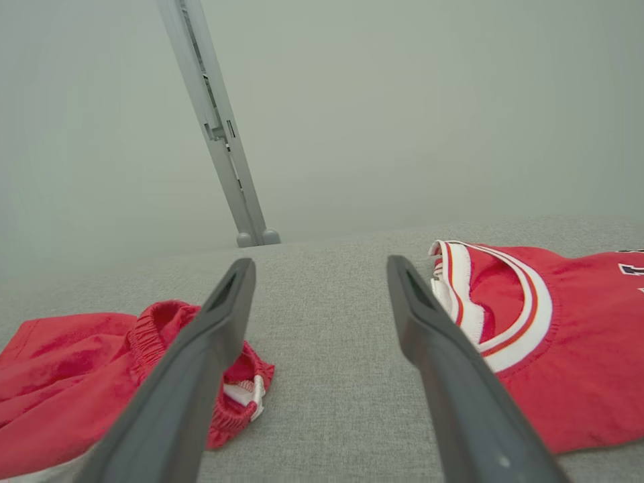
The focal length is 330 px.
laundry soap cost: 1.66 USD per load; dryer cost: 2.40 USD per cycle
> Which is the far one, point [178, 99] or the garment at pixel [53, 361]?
Looks like point [178, 99].
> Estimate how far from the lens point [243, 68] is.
Approximately 62.8 cm.
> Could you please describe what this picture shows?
Two red pieces of clothing with white details lie on a grey fabric-like surface in front of a pale wall, with a metal post behind them and two dark gripper fingers in the foreground.
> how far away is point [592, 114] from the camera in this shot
I'd say 62.6 cm.
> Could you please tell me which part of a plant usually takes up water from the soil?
The roots
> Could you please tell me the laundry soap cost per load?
The laundry soap costs 1.66 USD per load.
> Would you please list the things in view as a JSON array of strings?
["red garment on the left", "red garment with white trim on the right", "metal post", "grey surface", "pale wall", "two dark gripper fingers"]
